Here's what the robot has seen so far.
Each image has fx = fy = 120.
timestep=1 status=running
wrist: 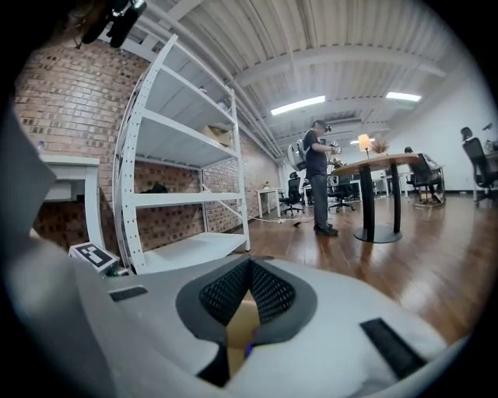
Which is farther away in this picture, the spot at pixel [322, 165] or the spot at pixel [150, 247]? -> The spot at pixel [322, 165]
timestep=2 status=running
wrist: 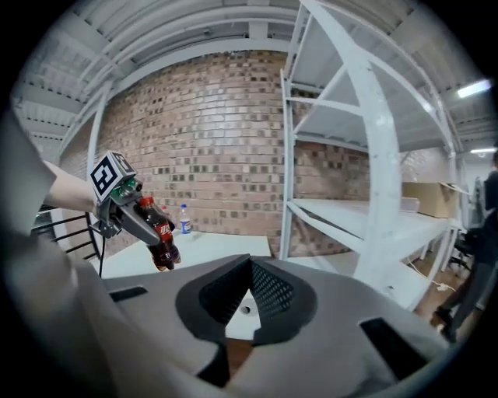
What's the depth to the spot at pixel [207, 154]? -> Approximately 0.7 meters
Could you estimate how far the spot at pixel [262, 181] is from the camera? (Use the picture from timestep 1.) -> Approximately 3.6 meters
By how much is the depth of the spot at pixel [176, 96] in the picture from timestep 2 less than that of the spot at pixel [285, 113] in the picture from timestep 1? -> 2.1 meters
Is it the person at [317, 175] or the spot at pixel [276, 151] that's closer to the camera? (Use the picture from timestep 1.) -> The person at [317, 175]
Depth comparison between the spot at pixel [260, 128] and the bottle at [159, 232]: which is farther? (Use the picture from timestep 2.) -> The spot at pixel [260, 128]
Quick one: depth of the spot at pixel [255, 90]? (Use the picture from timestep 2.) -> Approximately 0.7 meters
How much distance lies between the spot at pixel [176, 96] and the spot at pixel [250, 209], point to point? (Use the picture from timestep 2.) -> Approximately 1.1 meters
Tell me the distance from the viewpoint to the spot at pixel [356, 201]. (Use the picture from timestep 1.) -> Approximately 3.0 meters
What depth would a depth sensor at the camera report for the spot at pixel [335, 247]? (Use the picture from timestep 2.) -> Approximately 0.8 meters
